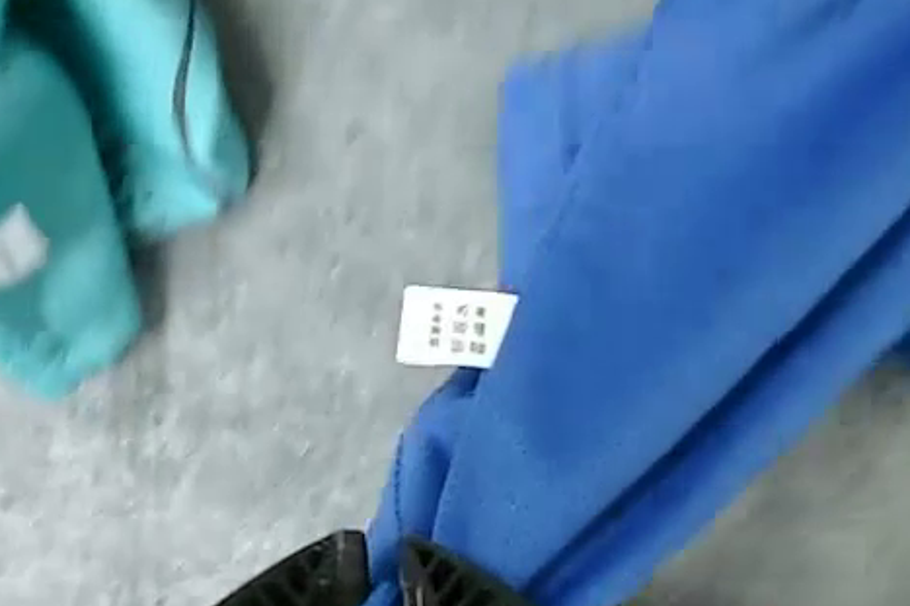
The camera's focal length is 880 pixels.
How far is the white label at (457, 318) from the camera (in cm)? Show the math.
Real size ~ 2.0 cm
Opposite edges: (454, 364), (459, 289)
Size in pixels = sqrt((459 - 454)**2 + (364 - 289)**2) = 75 px
Distance = focal length * real size / size in pixels = 880 * 2.0 / 75 = 23.5 cm
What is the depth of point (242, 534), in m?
0.25
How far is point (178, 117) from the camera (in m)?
0.20
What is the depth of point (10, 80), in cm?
18.2
